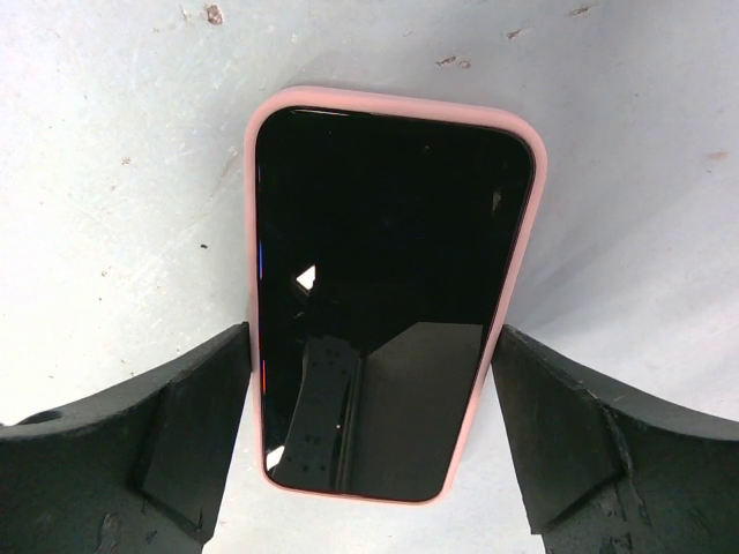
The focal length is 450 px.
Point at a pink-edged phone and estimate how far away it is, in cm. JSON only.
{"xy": [390, 204], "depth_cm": 11.8}
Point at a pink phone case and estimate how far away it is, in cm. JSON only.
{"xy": [331, 98], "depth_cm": 10.7}
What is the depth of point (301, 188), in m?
0.117
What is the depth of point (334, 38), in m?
0.108
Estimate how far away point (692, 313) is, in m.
0.144
